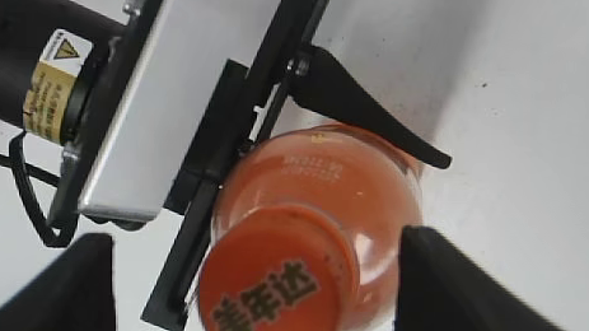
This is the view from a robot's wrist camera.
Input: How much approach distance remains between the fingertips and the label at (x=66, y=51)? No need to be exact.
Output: Looks like 5 inches.
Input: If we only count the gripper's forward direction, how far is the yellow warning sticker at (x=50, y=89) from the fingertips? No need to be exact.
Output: Roughly 5 inches.
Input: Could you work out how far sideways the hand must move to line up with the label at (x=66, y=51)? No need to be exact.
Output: 3 inches to the left.
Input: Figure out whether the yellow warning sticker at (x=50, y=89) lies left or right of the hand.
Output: Going by the photo, left.
